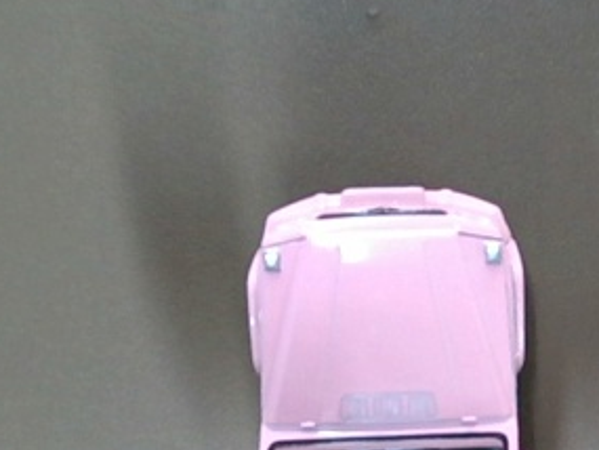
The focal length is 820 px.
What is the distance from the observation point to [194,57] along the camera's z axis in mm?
171

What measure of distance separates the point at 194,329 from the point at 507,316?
2.72 inches

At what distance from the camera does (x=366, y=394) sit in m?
0.139

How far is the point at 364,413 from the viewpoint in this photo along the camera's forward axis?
138 millimetres

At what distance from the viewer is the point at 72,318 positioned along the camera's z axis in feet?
0.594

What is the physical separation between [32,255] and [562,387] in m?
0.114

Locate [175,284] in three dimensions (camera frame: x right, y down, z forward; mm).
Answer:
(-25, 13, 177)

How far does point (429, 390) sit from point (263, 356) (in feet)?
0.097

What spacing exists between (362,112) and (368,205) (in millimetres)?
27

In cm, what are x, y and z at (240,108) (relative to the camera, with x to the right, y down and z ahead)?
(-1.1, -2.3, 17.0)

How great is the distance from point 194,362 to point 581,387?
82mm

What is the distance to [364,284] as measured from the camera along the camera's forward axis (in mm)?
141

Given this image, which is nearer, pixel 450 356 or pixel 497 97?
pixel 450 356

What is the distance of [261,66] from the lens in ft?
0.552

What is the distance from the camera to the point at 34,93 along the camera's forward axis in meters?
0.177

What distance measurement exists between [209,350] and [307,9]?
72 millimetres

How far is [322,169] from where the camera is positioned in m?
0.168

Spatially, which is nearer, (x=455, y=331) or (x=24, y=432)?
(x=455, y=331)

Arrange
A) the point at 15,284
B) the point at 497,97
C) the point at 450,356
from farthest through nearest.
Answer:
the point at 15,284
the point at 497,97
the point at 450,356

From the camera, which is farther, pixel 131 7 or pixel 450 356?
pixel 131 7

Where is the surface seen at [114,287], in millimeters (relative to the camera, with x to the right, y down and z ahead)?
(-38, 13, 179)

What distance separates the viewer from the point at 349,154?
16.7 centimetres

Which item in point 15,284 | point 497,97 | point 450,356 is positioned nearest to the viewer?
point 450,356
